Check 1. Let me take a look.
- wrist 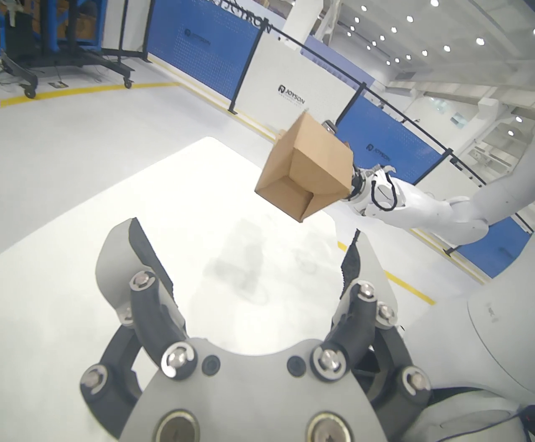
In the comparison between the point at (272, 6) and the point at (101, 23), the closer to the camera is the point at (101, 23).
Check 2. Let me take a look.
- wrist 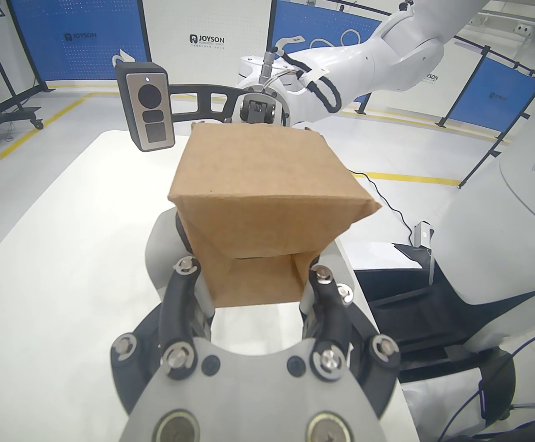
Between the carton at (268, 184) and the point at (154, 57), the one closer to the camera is the carton at (268, 184).
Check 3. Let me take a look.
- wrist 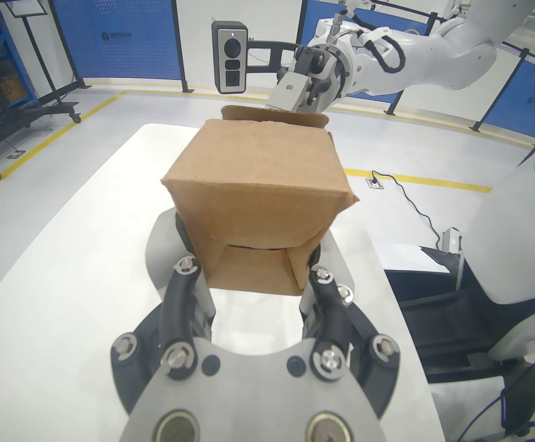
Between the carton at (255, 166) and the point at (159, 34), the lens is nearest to the carton at (255, 166).
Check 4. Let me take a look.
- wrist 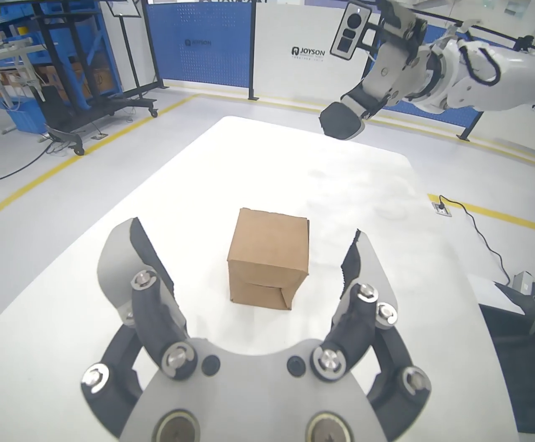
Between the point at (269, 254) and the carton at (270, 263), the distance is 1 cm.
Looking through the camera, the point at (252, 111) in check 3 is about 13 cm away.
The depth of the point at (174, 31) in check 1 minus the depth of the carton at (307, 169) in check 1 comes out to 239 cm.
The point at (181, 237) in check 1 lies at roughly 40 cm from the camera.
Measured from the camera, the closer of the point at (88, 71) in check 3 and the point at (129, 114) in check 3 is the point at (129, 114) in check 3.
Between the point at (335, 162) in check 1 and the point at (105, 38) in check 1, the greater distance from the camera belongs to the point at (105, 38) in check 1.
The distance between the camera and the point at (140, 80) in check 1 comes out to 234 cm.
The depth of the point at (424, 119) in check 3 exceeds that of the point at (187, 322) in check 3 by 272 cm.
